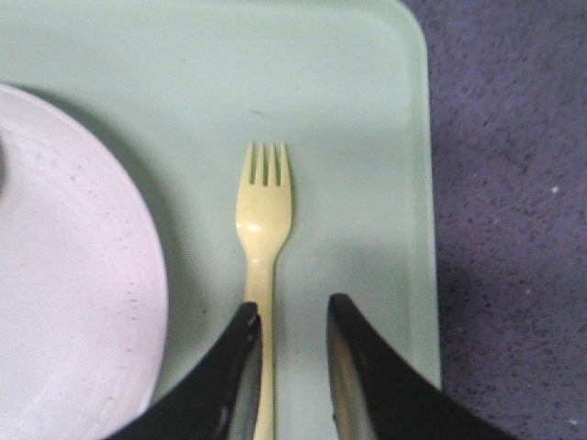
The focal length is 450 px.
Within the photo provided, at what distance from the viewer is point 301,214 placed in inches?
8.59

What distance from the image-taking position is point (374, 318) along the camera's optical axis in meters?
0.211

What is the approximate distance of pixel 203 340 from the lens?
0.669 ft

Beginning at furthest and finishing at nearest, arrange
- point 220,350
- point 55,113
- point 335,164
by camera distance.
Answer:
point 335,164 > point 55,113 > point 220,350

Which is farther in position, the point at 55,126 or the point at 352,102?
the point at 352,102

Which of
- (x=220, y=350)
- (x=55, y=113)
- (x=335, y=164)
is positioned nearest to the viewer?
(x=220, y=350)

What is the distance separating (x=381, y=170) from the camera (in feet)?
0.741

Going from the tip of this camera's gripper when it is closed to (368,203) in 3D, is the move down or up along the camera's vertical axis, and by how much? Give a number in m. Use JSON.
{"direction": "up", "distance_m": 0.035}

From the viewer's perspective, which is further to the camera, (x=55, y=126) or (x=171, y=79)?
(x=171, y=79)

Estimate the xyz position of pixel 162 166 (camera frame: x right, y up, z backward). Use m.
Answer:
(-0.062, 0.021, -0.217)

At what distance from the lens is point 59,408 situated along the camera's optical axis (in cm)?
19.3

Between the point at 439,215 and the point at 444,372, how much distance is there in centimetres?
7.4

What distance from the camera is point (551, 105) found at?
9.60 inches

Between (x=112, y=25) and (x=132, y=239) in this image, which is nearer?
(x=132, y=239)

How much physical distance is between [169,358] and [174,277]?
36 millimetres

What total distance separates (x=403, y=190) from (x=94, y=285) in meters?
0.151

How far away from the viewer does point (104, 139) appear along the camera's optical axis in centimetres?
21.7

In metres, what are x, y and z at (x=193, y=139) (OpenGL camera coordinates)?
(-0.048, 0.034, -0.221)

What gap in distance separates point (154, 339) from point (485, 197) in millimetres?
171

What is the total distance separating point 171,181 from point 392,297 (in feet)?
0.390

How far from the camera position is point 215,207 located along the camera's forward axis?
216 millimetres

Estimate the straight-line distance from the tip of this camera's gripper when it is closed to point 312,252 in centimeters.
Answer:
10.0

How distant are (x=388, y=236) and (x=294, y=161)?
59mm

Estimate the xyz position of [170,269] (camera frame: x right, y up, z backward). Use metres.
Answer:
(-0.056, -0.028, -0.210)

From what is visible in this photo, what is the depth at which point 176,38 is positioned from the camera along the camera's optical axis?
9.03 inches

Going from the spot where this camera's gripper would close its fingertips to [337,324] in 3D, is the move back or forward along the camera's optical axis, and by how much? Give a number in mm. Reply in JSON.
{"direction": "back", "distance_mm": 17}

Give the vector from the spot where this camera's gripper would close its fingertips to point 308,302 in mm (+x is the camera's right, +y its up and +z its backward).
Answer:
(5, -12, -94)
